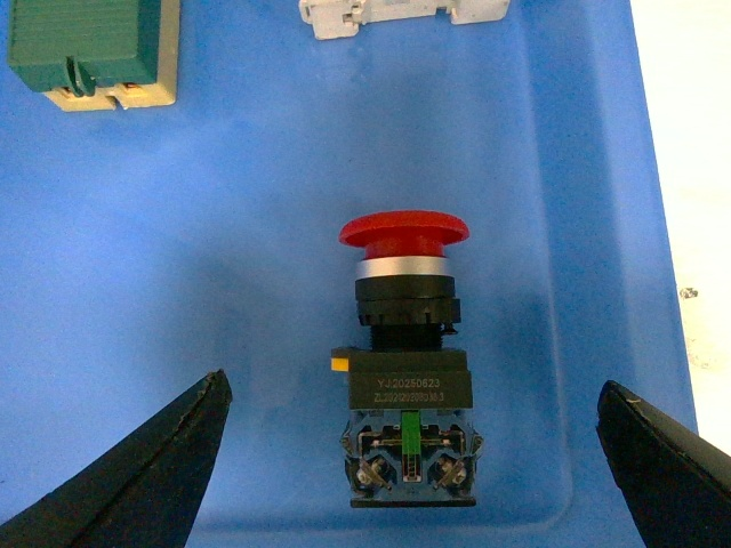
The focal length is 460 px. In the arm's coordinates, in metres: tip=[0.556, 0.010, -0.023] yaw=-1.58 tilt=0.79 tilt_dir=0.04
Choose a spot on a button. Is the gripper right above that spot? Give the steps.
Button: pixel (402, 378)
Where the gripper would land: (401, 380)
Gap right in the picture ≈ 0.000 m
Gap up in the picture ≈ 0.000 m
Picture right, in the arm's axes = (cos(yaw), sin(yaw)) = (cos(-1.58), sin(-1.58)) = (-0.009, -1.000)
Picture up, in the arm's axes = (-sin(yaw), cos(yaw)) = (1.000, -0.009)
Move = gap right × picture right + gap up × picture up = 0.000 × (-0.009, -1.000) + 0.000 × (1.000, -0.009) = (0.000, 0.000) m
Target = tip + move = (0.556, 0.010) + (0.000, 0.000) = (0.556, 0.010) m
Length of the move = √(0.000² + 0.000²) = 0.000 m
Lined up (within 0.02 m)? 0.000 < 0.02, so yes
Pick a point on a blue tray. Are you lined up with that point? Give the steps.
Blue tray: pixel (230, 287)
Where the gripper would land: (401, 380)
Gap right in the picture ≈ -0.057 m
Gap up in the picture ≈ 0.031 m
Picture right, in the arm's axes = (cos(yaw), sin(yaw)) = (cos(-1.58), sin(-1.58)) = (-0.009, -1.000)
Picture up, in the arm's axes = (-sin(yaw), cos(yaw)) = (1.000, -0.009)
Move = gap right × picture right + gap up × picture up = -0.057 × (-0.009, -1.000) + 0.031 × (1.000, -0.009) = (0.032, 0.057) m
Target = tip + move = (0.556, 0.010) + (0.032, 0.057) = (0.588, 0.067) m
Length of the move = √(0.032² + 0.057²) = 0.065 m
Lined up (within 0.02 m)? 0.065 ≥ 0.02, so no
